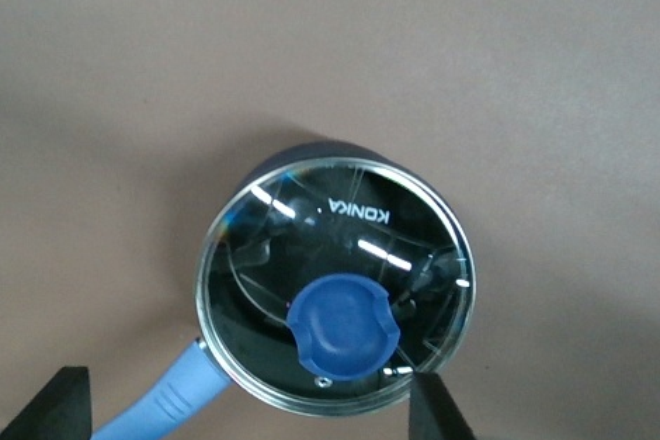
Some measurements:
**Question:** How far is the lid at 334,279 displaced vertically from the end effector's aim, in the end effector frame (mm)? A rough figure will do.
**Answer:** up 11 millimeters

**Question:** Given the gripper's current pointing direction, how far ahead of the fingertips is the lid at 334,279 (mm)? A rough figure will do.
**Answer:** 115 millimeters

**Question:** aim check on the blue knob, tolerance 30 millimeters
Write 1 for yes and 0 for no.
**Answer:** 0

**Question:** How big is the gap between the gripper tips and the blue handle (mm)? A rough figure will do.
**Answer:** 198 millimeters

**Question:** Where's the lid at 334,279 relative to the claw, left or right?
**Answer:** right

**Question:** tcp to the blue knob along the approach axis, how far
Give it in mm. A rough figure will do.
**Answer:** 124 millimeters

